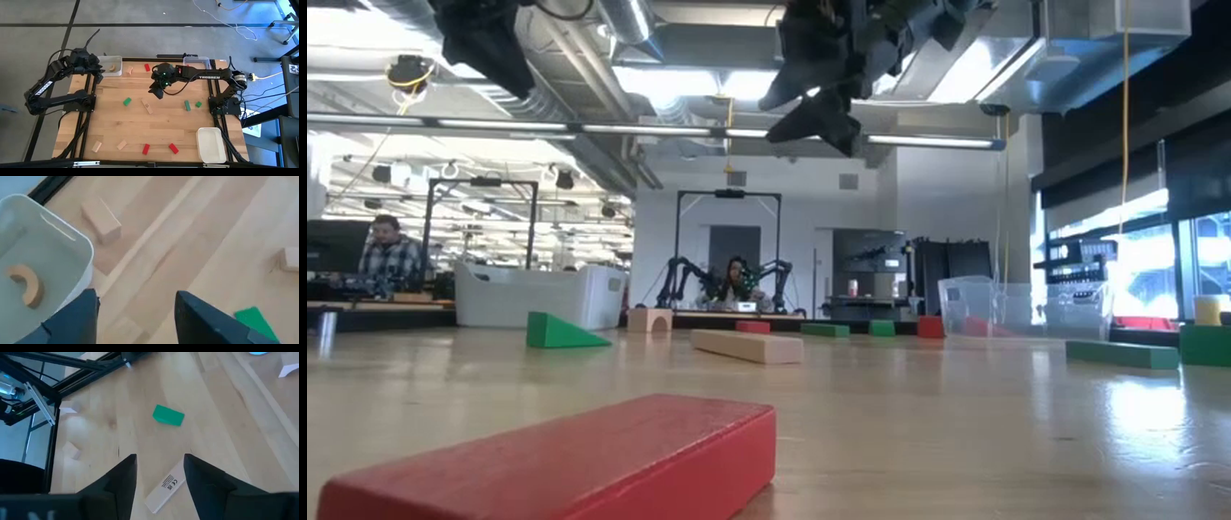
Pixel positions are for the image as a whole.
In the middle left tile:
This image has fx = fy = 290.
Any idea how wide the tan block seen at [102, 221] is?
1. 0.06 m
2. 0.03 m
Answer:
2
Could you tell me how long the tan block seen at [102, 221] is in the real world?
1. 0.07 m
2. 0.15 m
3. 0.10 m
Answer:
1
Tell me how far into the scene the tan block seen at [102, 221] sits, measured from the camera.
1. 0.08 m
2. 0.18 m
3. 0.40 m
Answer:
3
